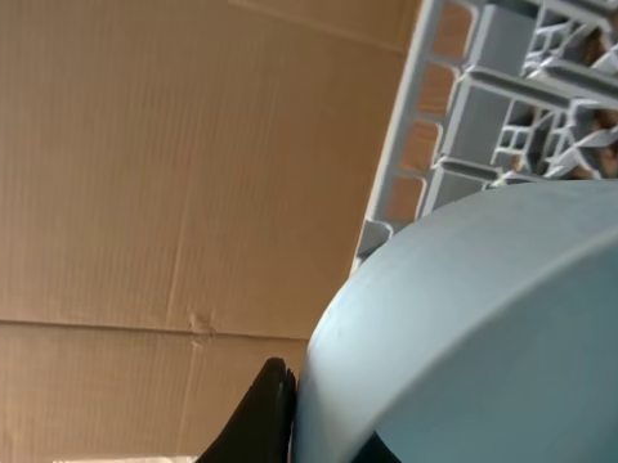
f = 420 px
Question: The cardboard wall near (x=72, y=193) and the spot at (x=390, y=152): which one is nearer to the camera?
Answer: The spot at (x=390, y=152).

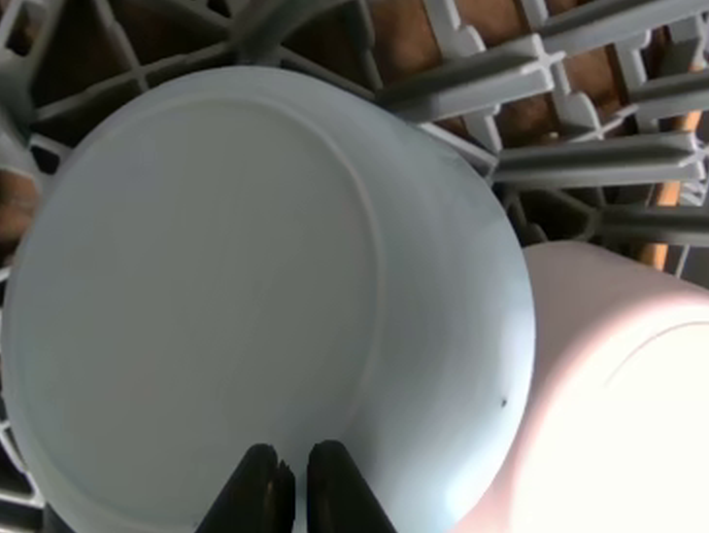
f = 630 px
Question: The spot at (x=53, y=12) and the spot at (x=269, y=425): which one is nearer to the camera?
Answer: The spot at (x=269, y=425).

